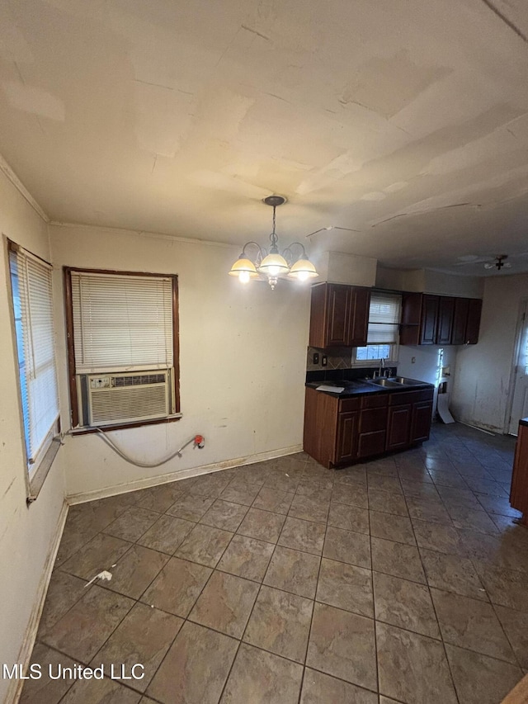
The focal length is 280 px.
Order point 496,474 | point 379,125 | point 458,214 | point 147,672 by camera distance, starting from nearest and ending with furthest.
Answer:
1. point 379,125
2. point 147,672
3. point 458,214
4. point 496,474

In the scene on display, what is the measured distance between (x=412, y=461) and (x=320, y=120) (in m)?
3.62

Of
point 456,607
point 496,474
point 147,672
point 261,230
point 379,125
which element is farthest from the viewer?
point 496,474

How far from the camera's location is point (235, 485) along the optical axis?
2926mm

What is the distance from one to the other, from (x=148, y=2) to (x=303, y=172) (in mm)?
925

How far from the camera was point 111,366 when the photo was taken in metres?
2.58

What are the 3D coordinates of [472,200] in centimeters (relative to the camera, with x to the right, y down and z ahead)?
(130, -95, 177)

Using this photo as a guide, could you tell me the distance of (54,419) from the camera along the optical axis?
2.24m

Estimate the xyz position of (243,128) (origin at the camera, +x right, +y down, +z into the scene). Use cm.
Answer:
(-8, -91, 115)

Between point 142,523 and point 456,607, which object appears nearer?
point 456,607

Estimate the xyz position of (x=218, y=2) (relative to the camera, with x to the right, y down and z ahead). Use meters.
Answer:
(-0.11, -0.85, 0.69)

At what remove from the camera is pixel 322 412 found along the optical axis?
3.38 m

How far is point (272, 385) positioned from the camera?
343 cm

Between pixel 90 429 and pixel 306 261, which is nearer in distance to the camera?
pixel 306 261

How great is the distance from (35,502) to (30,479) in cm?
18

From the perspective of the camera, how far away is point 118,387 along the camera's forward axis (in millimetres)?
2643

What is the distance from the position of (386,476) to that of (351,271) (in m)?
2.35

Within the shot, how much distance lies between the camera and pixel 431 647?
1497mm

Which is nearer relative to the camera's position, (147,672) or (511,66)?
(511,66)

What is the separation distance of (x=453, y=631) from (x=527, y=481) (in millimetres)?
1494

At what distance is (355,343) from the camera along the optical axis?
351 centimetres

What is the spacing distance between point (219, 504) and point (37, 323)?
2075mm

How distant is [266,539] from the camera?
2211 millimetres
